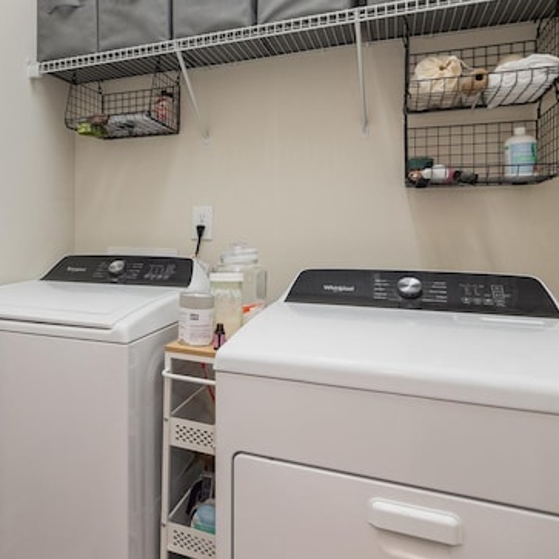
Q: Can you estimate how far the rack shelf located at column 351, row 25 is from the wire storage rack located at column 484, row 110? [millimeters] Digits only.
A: 424
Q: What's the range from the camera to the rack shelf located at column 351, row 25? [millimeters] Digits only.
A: 1260
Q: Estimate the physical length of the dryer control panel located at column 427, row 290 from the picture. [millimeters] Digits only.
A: 598
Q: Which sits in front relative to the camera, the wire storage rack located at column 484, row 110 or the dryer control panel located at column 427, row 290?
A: dryer control panel
